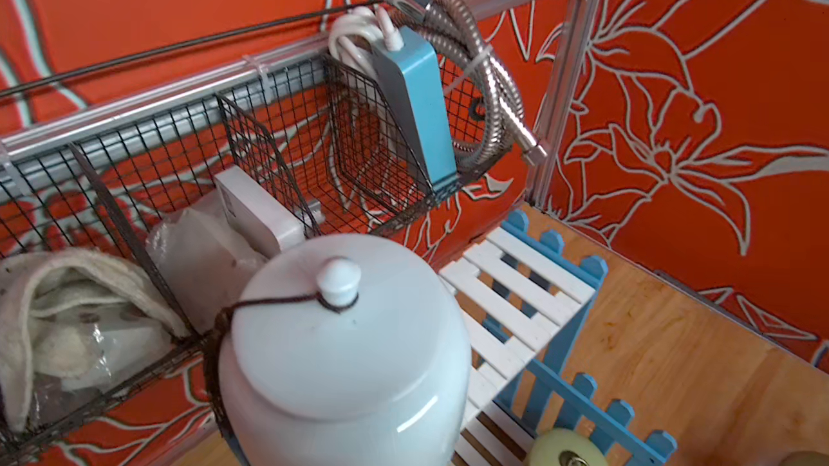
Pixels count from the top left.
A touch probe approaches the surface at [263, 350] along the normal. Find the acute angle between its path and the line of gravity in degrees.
15
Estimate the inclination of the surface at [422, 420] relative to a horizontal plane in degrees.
70
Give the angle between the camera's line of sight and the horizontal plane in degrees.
40
